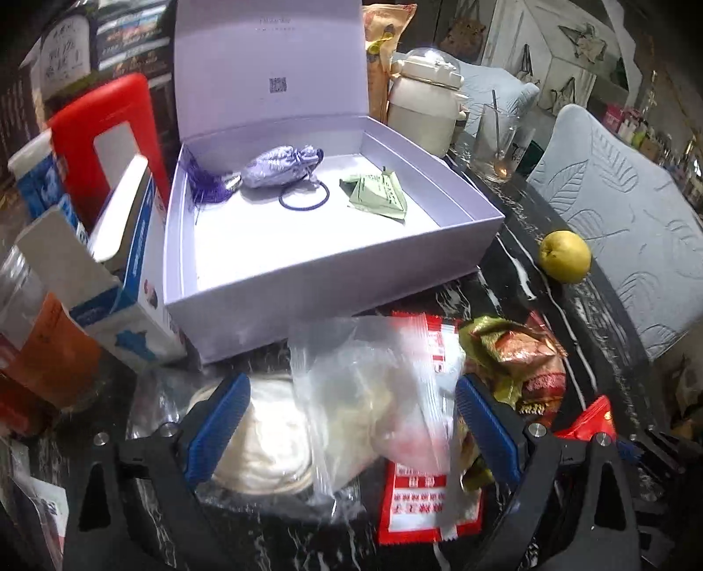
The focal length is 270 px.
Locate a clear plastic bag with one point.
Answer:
[374, 395]

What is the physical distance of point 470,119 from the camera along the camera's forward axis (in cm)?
53.0

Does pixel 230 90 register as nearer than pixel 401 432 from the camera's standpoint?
No

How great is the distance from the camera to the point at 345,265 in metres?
0.133

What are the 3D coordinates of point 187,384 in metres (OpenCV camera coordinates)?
(-0.096, 0.052, 0.132)

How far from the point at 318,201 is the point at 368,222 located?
0.175 ft

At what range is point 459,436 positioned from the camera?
0.119 meters

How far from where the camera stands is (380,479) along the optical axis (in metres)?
0.115

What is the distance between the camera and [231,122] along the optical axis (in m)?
0.220

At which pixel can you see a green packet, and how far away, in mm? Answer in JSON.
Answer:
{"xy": [378, 196], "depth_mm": 224}

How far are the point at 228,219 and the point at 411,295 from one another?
16.8 centimetres

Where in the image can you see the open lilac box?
(334, 246)

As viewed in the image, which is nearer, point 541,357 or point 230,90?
point 541,357

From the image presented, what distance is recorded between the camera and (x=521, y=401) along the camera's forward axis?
0.328ft

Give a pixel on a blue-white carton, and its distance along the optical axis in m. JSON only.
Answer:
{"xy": [128, 272], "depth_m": 0.089}

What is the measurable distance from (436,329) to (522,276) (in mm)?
129

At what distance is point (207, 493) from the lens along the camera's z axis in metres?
0.097

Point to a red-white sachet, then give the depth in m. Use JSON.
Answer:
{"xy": [418, 505], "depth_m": 0.101}

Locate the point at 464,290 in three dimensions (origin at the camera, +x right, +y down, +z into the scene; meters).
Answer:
(0.090, -0.005, 0.199)

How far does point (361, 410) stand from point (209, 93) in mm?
309

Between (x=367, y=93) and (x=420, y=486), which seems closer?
(x=420, y=486)

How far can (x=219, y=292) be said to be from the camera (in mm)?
108

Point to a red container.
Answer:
[106, 132]
